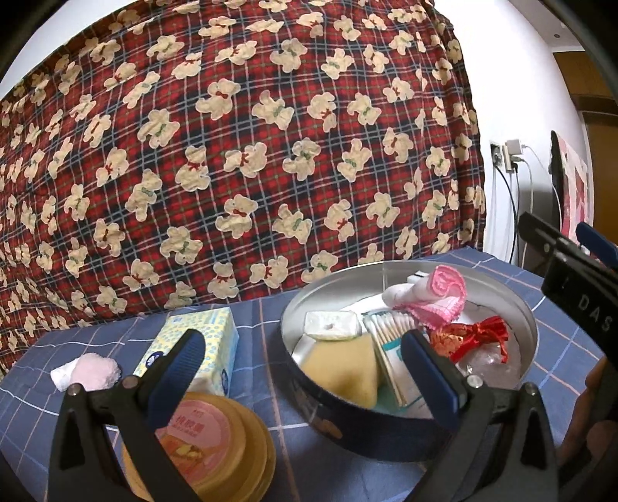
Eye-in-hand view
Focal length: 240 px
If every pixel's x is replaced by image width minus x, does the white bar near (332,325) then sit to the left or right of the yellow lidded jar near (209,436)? left
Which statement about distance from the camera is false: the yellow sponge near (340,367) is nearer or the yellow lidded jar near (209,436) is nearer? the yellow sponge is nearer
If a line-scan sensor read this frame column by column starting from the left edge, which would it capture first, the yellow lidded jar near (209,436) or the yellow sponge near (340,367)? the yellow lidded jar
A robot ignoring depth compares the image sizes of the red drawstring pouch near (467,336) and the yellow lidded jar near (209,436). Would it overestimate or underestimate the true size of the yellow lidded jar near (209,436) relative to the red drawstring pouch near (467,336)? overestimate
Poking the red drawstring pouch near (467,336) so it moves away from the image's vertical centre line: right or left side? left
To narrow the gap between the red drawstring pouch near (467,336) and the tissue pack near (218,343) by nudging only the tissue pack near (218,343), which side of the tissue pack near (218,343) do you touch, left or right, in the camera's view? left
